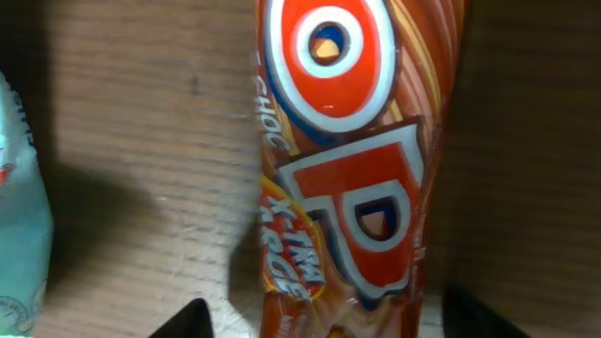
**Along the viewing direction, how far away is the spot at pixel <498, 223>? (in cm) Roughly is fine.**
Approximately 9 cm.

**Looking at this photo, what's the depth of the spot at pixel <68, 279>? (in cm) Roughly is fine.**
I'd say 12 cm.

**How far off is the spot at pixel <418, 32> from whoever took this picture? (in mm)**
Approximately 71 mm.

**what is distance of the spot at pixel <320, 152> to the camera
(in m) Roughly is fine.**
I'd say 0.08 m.

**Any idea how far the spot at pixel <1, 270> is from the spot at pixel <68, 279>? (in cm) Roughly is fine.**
Estimated: 2 cm.

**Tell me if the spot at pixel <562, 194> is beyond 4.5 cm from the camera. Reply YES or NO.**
YES.

